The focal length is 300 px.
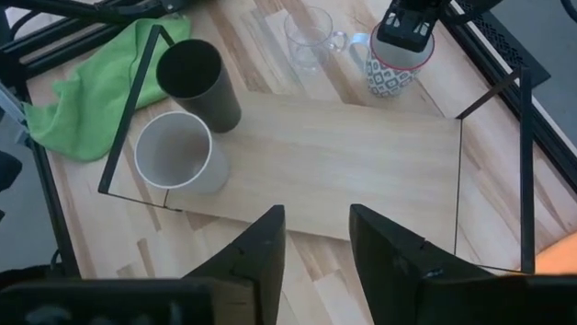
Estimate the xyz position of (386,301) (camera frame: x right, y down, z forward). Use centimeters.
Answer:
(2.5, 3.6, 7.6)

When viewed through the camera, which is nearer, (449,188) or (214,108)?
(214,108)

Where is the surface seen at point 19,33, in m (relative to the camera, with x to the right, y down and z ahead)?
(-0.524, -0.251, 0.577)

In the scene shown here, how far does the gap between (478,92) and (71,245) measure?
70.4 cm

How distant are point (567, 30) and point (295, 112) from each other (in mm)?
1785

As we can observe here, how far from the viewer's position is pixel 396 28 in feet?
1.073

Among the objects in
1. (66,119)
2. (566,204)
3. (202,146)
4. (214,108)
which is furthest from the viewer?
(66,119)

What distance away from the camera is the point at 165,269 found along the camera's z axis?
0.451 m

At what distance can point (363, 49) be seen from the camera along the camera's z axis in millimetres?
519

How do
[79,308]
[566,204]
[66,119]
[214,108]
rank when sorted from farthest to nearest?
[66,119] > [566,204] > [214,108] > [79,308]

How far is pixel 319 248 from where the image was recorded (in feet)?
1.445

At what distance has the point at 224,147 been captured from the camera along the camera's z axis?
1.463 ft

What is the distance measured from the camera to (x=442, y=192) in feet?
1.329

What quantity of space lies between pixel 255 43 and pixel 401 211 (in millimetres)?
379

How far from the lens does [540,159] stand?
449 millimetres

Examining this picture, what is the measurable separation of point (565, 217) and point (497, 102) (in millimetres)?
194

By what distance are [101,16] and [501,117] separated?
69.5 centimetres

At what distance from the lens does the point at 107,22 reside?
1.759 ft

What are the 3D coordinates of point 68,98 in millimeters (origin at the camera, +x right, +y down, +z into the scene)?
(-368, -107, 493)

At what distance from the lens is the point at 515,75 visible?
30.8cm

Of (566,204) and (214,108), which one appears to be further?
(566,204)

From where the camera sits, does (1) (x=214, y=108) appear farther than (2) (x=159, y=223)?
No

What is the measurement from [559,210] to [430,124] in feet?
0.742
